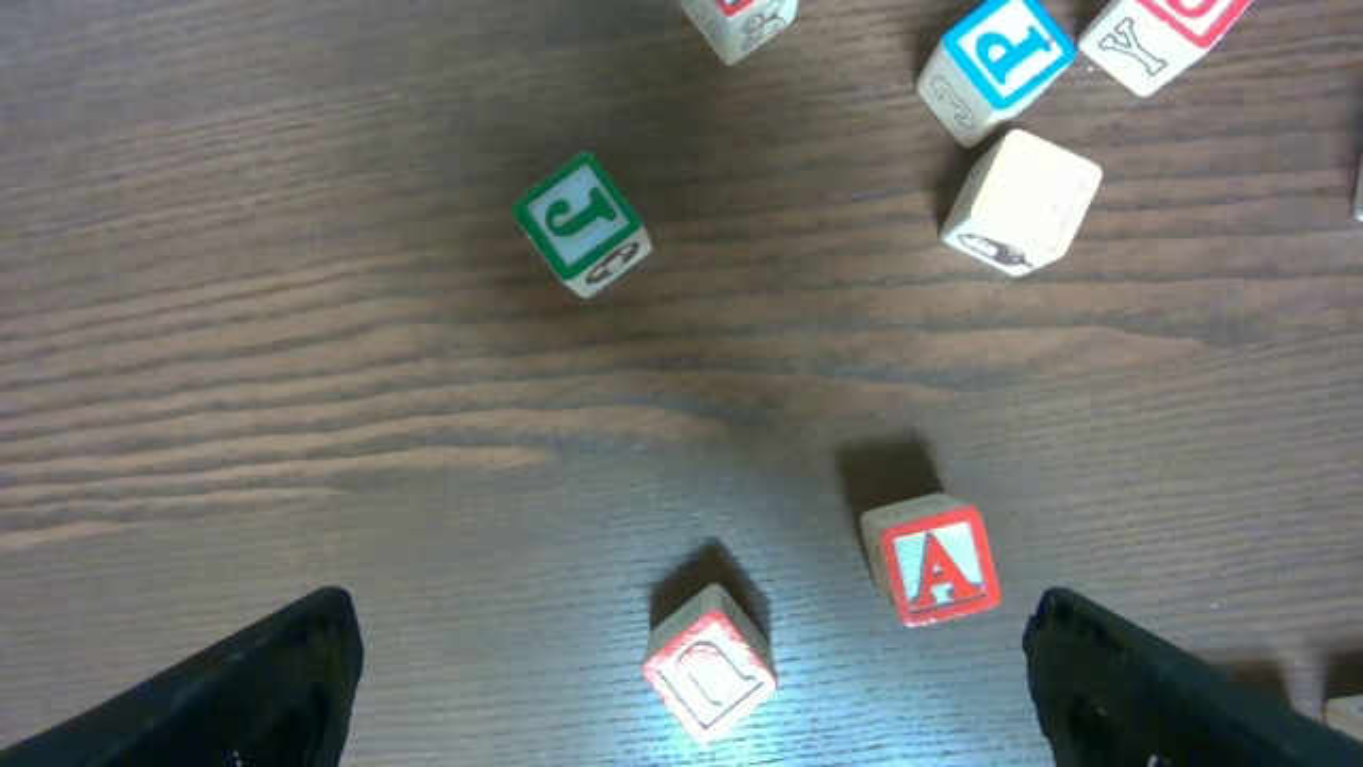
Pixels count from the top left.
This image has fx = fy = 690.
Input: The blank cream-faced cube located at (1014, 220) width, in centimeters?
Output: Approx. 3.5 centimeters.
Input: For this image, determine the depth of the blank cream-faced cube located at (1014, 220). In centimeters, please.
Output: Approx. 20.2 centimeters.
